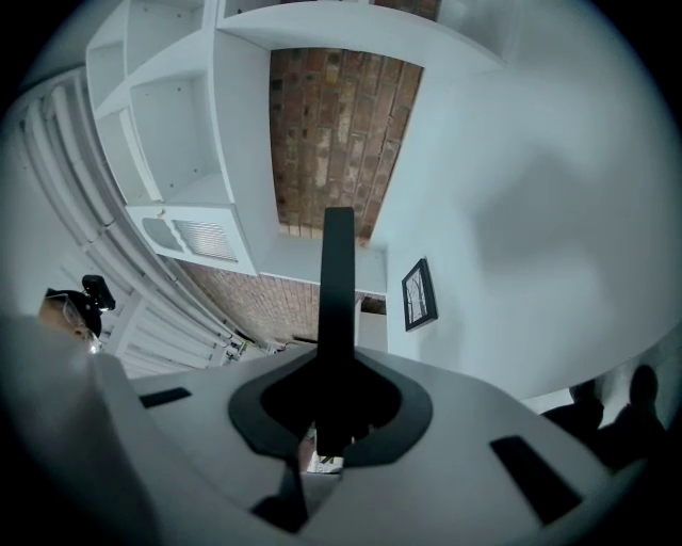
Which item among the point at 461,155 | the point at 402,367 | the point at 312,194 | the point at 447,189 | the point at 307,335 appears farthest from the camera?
the point at 307,335

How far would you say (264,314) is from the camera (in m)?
1.868

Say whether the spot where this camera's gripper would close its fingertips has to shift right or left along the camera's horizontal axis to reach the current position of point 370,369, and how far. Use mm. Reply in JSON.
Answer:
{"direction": "right", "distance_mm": 25}

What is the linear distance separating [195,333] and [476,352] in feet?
10.424

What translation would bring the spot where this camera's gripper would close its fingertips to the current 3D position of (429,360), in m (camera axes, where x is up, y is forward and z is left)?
(-0.133, 0.167, -0.194)

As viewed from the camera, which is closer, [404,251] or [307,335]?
[404,251]

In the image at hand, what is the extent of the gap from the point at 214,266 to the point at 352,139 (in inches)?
28.53

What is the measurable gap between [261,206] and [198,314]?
1.973m

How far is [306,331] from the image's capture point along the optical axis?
217.3 cm

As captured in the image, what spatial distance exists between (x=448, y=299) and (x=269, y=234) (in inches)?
25.58

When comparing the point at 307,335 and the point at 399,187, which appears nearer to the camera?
the point at 399,187

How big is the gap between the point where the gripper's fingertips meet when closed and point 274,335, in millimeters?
3038

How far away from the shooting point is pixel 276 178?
0.609m

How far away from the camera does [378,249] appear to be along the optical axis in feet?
2.448

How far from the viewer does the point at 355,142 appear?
0.478 metres

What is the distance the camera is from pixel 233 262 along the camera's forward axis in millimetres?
551

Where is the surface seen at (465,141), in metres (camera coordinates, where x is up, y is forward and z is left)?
(0.259, 0.223, -0.259)

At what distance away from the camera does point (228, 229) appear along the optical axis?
16.57 inches

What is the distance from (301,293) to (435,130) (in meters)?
1.314

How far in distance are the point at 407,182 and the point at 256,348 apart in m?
4.212

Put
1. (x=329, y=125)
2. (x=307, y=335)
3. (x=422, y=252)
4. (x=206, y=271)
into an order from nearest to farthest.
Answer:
(x=422, y=252) < (x=329, y=125) < (x=206, y=271) < (x=307, y=335)

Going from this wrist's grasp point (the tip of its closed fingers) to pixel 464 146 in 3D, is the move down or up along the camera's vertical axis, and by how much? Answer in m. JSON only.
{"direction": "up", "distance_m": 0.301}

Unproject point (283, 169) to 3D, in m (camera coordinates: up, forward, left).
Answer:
(0.404, 0.576, 0.215)

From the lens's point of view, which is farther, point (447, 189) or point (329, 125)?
point (329, 125)

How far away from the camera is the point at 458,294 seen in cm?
24.0

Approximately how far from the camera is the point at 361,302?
1290 mm

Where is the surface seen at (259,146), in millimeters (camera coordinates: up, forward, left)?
(376, 398, 239)
